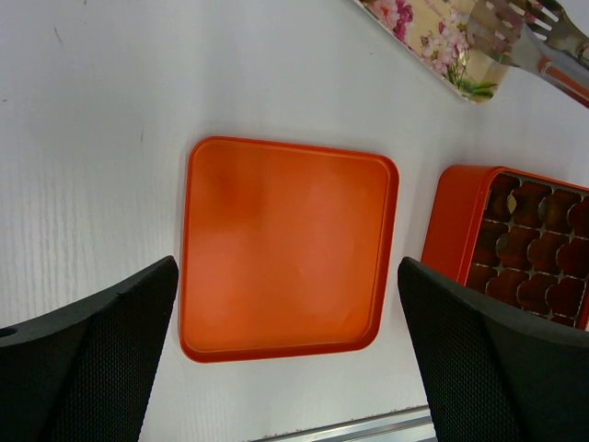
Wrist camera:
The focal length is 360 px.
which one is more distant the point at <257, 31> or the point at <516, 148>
point at <516, 148>
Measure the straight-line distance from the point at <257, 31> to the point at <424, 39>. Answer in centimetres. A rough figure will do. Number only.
15
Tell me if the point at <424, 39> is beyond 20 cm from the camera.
Yes
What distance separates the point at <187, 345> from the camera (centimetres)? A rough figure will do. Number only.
30
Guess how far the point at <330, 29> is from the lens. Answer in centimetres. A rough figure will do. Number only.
29
